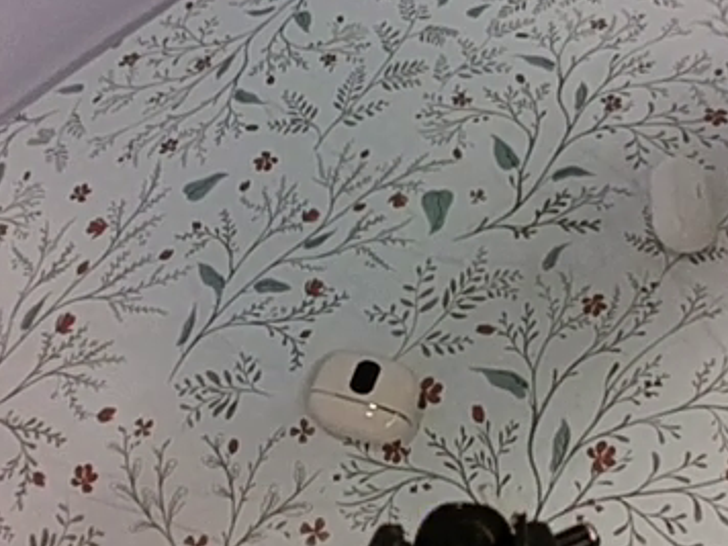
Prompt: Distance of the point at (244, 13) from the lens?
A) 289 millimetres
B) 569 millimetres
C) 2206 millimetres
D) 1121 millimetres
Response: B)

Prompt: Which is farther out, the point at (144, 516) or the point at (334, 109)?
A) the point at (334, 109)
B) the point at (144, 516)
Response: A)

Prompt: Estimate the distance between the camera and the point at (422, 358).
A) 577 millimetres
B) 373 millimetres
Response: B)

Prompt: Please tell me the depth of the point at (58, 7) as seen from the camera.
A) 123 millimetres
B) 59 millimetres
C) 546 millimetres
D) 259 millimetres
Response: C)

